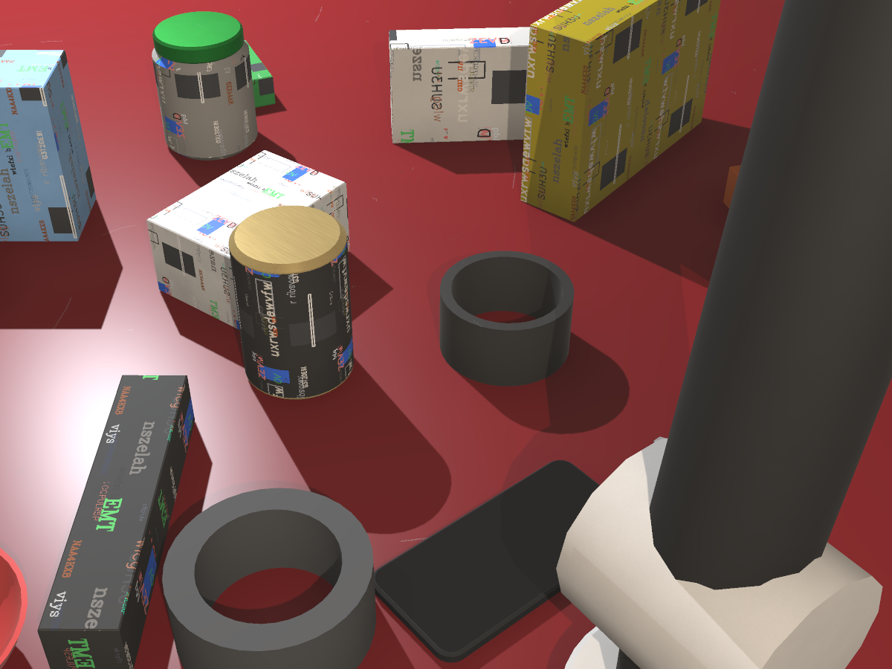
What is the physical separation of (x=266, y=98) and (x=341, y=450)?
47.2 centimetres

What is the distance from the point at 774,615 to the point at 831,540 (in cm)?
25.8

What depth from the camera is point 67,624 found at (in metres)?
0.584

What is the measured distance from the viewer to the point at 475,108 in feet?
3.371

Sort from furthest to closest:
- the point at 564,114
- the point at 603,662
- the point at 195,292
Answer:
1. the point at 564,114
2. the point at 195,292
3. the point at 603,662

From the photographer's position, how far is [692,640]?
45.9 cm

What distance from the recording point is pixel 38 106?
2.773 feet

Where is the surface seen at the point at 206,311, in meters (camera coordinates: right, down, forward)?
(-0.173, -0.017, 0.845)

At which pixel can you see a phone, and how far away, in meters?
[486, 563], 0.657 meters

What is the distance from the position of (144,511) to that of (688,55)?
612mm

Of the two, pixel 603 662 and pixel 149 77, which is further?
pixel 149 77

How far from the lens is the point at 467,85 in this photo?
1.013 meters

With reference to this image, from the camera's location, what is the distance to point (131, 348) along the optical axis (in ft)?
2.677

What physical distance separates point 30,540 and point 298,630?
201 millimetres

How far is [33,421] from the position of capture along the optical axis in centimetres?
75.8

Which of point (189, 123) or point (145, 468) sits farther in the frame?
point (189, 123)

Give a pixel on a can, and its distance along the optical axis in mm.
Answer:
(293,300), 720 mm

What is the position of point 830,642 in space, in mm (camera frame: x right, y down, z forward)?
(157, 126, 476)

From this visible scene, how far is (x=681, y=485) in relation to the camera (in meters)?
0.452
